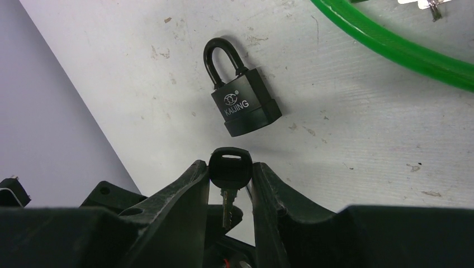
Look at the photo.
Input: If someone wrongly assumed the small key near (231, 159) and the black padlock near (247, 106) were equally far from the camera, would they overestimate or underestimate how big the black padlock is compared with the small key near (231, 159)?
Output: underestimate
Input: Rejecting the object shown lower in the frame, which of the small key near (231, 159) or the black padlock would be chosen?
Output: the black padlock
